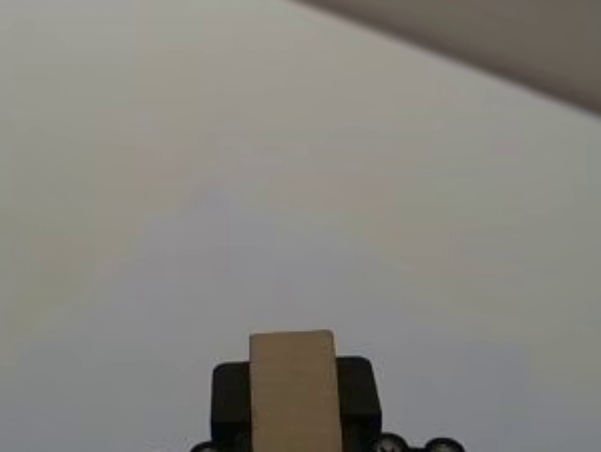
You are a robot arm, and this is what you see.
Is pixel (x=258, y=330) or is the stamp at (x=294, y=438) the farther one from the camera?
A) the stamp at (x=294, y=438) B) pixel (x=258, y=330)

B)

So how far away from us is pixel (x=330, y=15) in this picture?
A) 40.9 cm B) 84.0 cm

A)

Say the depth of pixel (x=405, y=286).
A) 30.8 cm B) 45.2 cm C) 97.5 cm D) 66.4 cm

A)

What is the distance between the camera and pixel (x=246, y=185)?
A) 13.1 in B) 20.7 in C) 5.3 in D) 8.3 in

A)

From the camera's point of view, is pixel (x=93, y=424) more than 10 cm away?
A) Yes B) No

A)

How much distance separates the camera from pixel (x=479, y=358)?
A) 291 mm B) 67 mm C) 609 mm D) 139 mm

A)

